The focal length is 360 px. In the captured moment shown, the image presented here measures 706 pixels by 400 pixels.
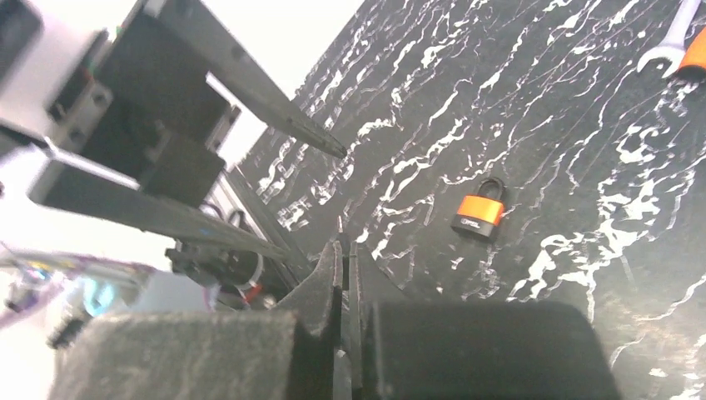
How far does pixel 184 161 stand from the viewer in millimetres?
215

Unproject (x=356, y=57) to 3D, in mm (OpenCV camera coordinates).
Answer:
(6, -266, 658)

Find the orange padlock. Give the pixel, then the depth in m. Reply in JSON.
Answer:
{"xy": [479, 211], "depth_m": 0.380}

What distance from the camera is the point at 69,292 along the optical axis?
3.020ft

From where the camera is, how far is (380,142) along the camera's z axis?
1.758 feet

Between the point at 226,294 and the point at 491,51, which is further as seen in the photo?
the point at 226,294

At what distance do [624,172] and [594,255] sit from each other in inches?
3.41

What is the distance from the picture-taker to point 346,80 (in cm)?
64.8

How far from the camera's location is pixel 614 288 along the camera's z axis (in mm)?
306

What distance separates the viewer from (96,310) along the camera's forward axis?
729 mm

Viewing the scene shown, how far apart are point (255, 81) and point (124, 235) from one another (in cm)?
34.8

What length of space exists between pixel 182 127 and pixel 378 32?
0.538 metres

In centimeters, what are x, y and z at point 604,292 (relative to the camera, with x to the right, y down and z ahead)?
(21.7, 7.7, 30.9)

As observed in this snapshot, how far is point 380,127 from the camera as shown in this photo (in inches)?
21.67

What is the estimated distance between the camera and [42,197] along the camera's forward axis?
15.3cm

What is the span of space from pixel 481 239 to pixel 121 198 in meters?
0.334

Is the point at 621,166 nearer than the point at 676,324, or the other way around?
the point at 676,324

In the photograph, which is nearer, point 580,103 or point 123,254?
point 580,103
